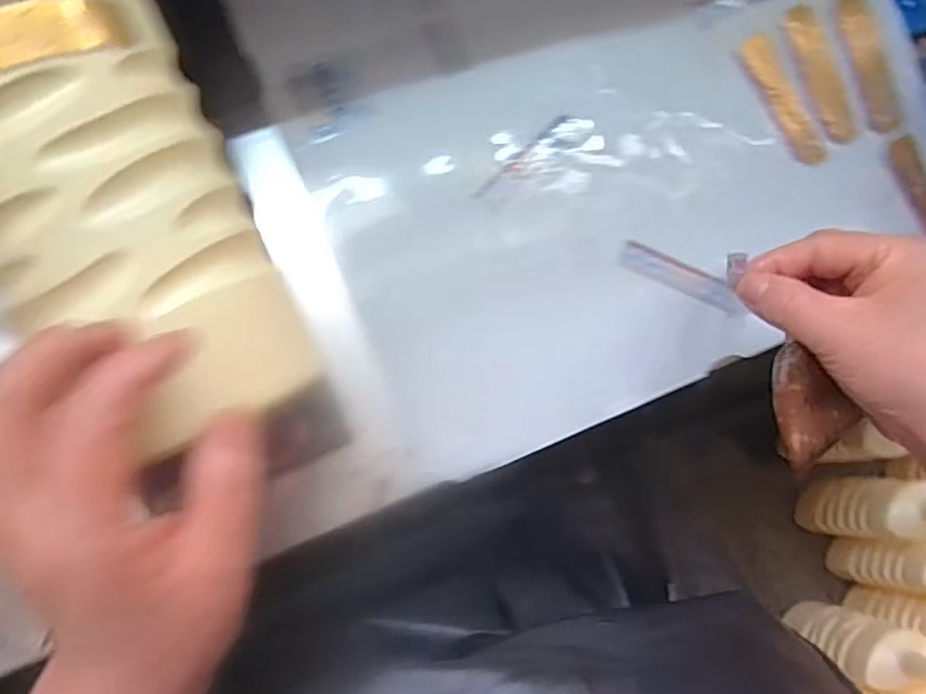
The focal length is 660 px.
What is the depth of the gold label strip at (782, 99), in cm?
43.8
